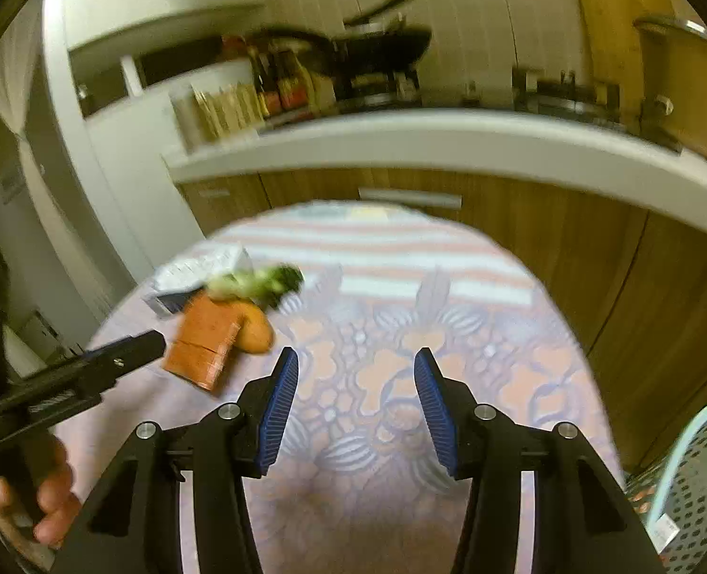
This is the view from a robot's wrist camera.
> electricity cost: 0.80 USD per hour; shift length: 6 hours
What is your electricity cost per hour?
0.80 USD
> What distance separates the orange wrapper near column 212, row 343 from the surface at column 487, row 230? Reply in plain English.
About 32.1 cm.
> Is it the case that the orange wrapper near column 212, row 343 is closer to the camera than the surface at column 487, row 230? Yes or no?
Yes
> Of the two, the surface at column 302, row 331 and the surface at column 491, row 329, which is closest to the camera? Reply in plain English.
The surface at column 491, row 329 is in front.
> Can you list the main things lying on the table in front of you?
Orange-brown packet, round orange item, green vegetable-like item, white-and-dark box
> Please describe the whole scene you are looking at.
You are facing a table with a floral and striped cover, with a few items grouped on its left side. Behind it is a kitchen counter with wooden cabinet fronts, a dark wok on a stove and some bottles. A person's fingers and a black device show at the left edge, and part of a pale green perforated container shows at the right.
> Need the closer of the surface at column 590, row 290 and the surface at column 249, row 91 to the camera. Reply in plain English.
Pretty sure it's the surface at column 590, row 290.
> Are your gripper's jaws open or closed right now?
Open
